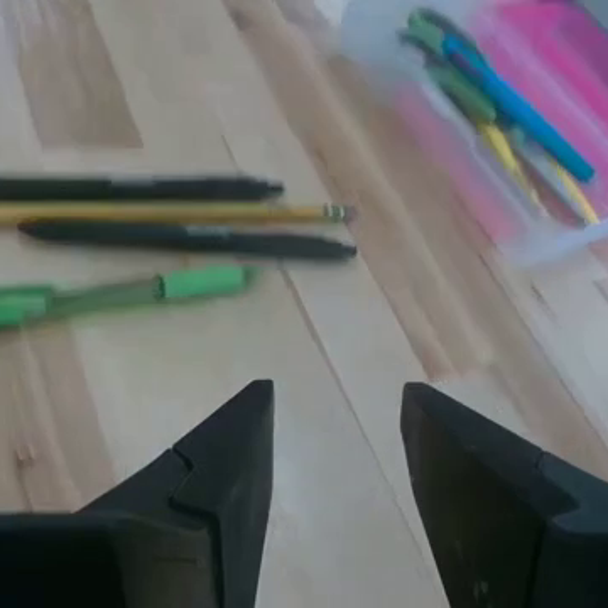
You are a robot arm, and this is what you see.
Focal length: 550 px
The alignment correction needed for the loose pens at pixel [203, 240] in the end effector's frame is 4.7 centimetres left and 0.1 centimetres up.
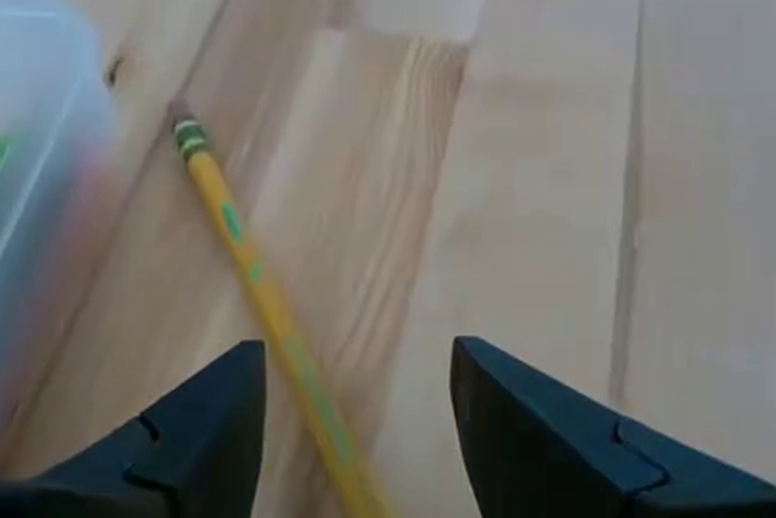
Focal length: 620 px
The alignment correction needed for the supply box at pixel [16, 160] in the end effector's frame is 7.3 centimetres left and 3.0 centimetres up.
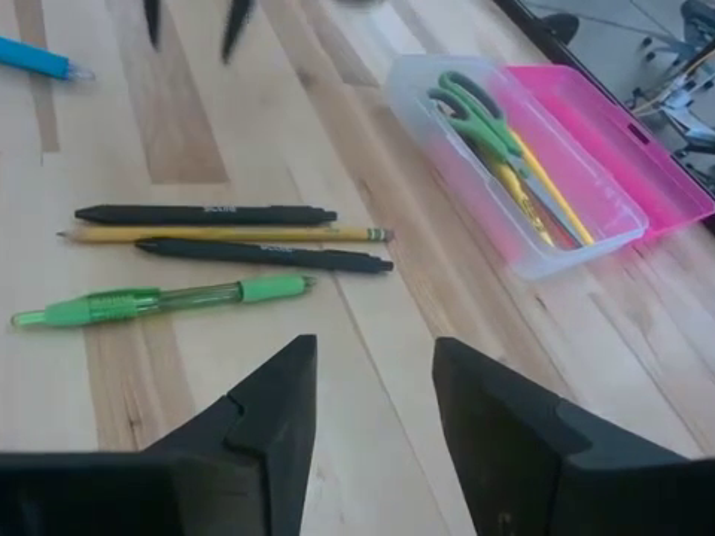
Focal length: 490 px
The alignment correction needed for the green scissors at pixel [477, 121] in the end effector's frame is 11.1 centimetres right and 3.3 centimetres up.
